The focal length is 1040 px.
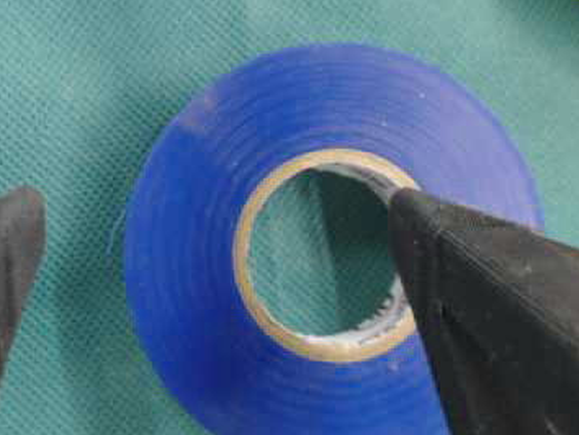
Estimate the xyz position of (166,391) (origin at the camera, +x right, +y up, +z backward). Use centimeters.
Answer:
(-2.3, -3.2, -19.3)

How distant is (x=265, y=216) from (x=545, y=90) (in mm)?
61

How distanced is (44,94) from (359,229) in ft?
0.21

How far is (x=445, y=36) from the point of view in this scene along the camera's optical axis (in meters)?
0.21

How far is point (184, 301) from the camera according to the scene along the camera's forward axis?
17.7 cm

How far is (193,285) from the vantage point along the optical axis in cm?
17.7

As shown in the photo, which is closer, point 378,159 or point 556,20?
point 378,159

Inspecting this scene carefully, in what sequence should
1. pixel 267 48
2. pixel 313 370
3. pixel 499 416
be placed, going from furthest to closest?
pixel 267 48
pixel 313 370
pixel 499 416

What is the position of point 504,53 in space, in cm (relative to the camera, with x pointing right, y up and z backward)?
(4.2, 3.2, -20.9)

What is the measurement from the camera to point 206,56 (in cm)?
19.8

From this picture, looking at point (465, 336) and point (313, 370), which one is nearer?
point (465, 336)

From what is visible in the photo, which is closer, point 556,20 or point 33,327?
point 33,327

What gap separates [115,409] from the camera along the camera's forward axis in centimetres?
19.2

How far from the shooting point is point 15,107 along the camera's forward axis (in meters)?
0.19

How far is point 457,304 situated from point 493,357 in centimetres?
1.4

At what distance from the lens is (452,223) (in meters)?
0.14

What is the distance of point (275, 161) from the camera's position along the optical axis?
7.11 inches

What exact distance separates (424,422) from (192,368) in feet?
0.13

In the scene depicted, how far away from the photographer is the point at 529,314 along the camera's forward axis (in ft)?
0.36

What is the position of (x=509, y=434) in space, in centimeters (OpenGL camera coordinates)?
(2.7, -2.6, -13.1)

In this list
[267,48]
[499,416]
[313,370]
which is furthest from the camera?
[267,48]

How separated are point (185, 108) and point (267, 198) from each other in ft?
0.09
